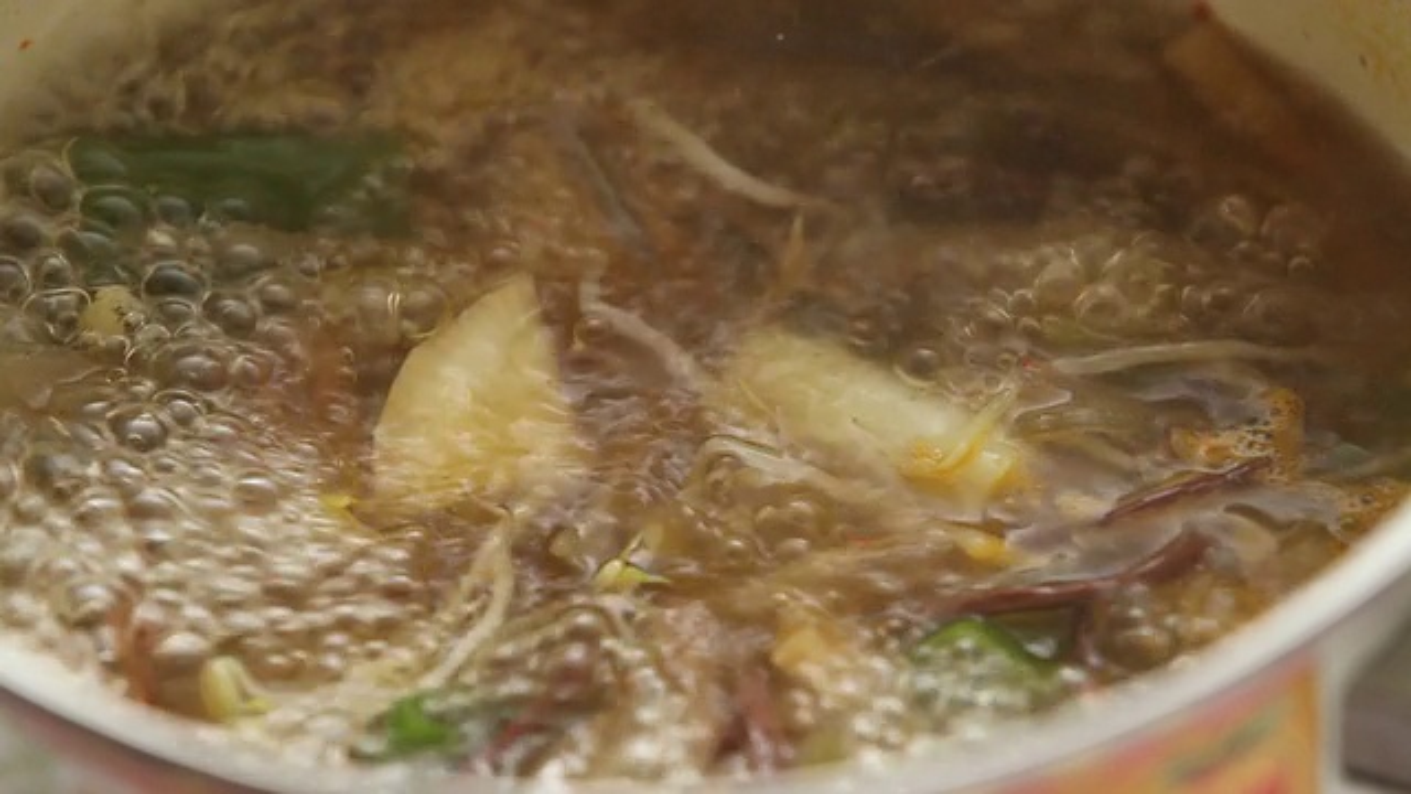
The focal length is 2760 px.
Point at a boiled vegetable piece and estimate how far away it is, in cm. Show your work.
Position in the image: (248, 181)
Endpoints: (71, 168), (402, 186)
Size in the image = √((402 − 71)² + (186 − 168)²) = 331 px
Physical size ≈ 5.1 cm
Distance from the camera = focal length × physical size / size in the image = 2760 × 5.1 / 331 = 42.5 cm
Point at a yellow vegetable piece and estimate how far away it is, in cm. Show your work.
Position in the image: (869, 415)
Endpoints: (733, 360), (1015, 477)
Size in the image = √((1015 − 733)² + (477 − 360)²) = 305 px
Physical size ≈ 4.3 cm
Distance from the camera = focal length × physical size / size in the image = 2760 × 4.3 / 305 = 38.9 cm
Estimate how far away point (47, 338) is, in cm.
40.0
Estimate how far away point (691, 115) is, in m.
0.44
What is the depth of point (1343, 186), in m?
0.41
